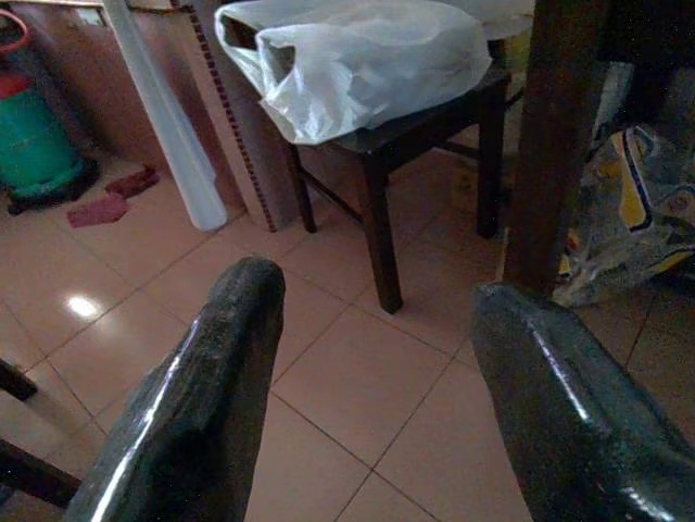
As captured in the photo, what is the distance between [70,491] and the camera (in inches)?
30.48

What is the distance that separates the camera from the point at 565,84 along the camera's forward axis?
429 mm

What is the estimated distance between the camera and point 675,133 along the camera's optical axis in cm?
87.6

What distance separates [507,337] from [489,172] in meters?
0.99

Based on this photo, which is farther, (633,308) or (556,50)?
(633,308)

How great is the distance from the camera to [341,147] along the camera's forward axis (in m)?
0.76

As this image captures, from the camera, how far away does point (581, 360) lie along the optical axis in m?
0.07

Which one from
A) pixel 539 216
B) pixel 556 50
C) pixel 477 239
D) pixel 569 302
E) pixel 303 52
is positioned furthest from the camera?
pixel 477 239

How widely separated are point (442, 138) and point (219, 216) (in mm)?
768

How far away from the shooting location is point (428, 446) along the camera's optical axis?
796 mm

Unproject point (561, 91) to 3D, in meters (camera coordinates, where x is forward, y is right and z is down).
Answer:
(0.436, 0.209, -0.169)

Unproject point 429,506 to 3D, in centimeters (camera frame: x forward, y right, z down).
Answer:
(73.0, 12.9, 40.9)

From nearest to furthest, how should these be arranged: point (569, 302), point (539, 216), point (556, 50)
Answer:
point (556, 50), point (539, 216), point (569, 302)

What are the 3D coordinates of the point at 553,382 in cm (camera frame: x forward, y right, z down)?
(6.8, 3.1, 1.9)

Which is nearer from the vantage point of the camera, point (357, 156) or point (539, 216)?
point (539, 216)

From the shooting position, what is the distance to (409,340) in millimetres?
950

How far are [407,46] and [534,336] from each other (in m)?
0.74

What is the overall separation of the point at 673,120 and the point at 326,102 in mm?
728

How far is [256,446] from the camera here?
3.28 inches

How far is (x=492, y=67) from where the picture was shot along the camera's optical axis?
89.0 centimetres

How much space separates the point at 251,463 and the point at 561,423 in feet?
0.17

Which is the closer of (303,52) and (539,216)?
(539,216)

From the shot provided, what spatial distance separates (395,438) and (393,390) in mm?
95
